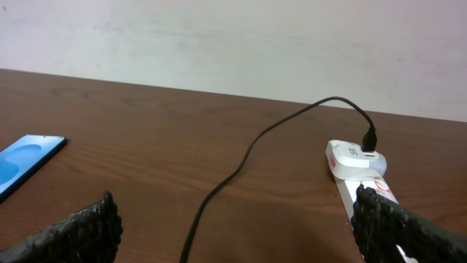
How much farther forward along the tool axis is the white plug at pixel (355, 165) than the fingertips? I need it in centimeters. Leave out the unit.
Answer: 19.3
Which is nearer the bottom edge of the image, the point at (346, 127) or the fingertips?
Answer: the fingertips
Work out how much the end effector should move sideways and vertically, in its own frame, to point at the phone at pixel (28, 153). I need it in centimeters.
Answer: 31.3 to the left, then 11.1 down
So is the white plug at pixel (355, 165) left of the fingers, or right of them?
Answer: right
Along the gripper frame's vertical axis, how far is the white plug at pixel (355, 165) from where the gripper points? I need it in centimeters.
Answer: 10.0 down
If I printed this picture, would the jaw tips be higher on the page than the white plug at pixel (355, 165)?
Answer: no
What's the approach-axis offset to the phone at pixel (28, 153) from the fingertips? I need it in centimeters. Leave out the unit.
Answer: 23.8
